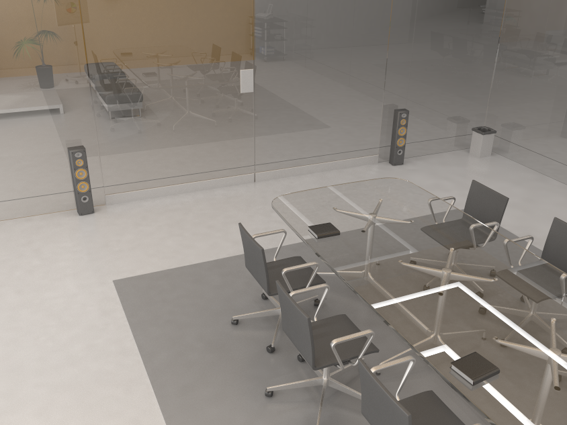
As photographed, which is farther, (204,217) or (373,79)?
(373,79)

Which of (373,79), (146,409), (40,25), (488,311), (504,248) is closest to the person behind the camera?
(488,311)

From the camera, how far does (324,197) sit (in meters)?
4.88

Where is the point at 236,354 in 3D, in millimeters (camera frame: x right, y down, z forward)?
(-328, 997, 4171)

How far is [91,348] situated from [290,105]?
371cm

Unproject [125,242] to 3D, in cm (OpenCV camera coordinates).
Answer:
(-150, 29, 564)

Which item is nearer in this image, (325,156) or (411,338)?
(411,338)

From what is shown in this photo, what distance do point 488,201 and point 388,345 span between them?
1.54m

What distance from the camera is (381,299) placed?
353 cm

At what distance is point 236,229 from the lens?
19.5 feet

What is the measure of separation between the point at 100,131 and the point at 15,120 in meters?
0.78

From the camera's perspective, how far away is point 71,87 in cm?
579

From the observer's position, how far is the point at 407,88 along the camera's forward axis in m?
7.44

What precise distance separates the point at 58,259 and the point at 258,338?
215 centimetres

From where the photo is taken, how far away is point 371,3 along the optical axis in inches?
266

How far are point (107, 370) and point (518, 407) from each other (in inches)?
103

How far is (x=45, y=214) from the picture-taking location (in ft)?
20.2

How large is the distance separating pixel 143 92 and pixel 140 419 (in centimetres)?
355

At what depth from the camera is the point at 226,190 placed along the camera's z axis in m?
6.81

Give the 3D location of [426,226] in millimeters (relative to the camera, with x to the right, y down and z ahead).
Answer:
(1068, 105, 4423)

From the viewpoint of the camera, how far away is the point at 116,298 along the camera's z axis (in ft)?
15.7

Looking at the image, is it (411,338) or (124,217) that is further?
(124,217)

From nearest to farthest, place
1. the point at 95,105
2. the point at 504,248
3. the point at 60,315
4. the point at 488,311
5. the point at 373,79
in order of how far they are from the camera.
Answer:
the point at 488,311 < the point at 504,248 < the point at 60,315 < the point at 95,105 < the point at 373,79
